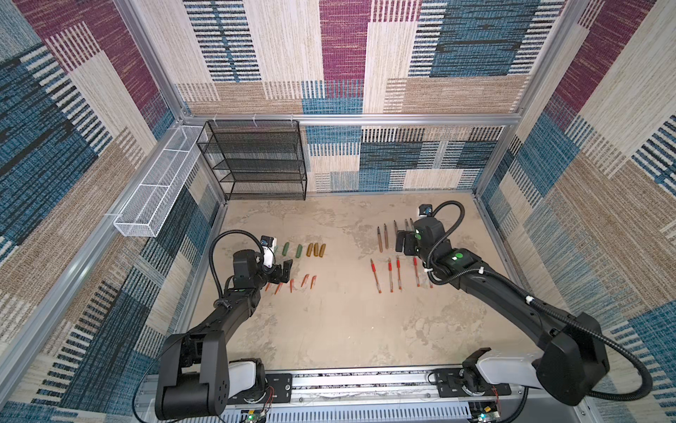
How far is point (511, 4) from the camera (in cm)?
71.8
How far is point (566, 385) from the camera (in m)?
0.420
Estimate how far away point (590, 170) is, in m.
0.700
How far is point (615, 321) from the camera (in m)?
0.653
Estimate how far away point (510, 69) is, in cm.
85.2
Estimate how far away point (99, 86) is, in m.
0.631
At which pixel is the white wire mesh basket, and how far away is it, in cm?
(144, 212), 71.9 cm
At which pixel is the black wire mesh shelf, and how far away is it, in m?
(252, 160), 1.113 m
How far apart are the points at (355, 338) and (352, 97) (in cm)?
79.4
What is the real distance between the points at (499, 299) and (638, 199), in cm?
41.6
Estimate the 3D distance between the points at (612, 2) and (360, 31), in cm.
60.6
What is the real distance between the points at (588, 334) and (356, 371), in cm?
57.7
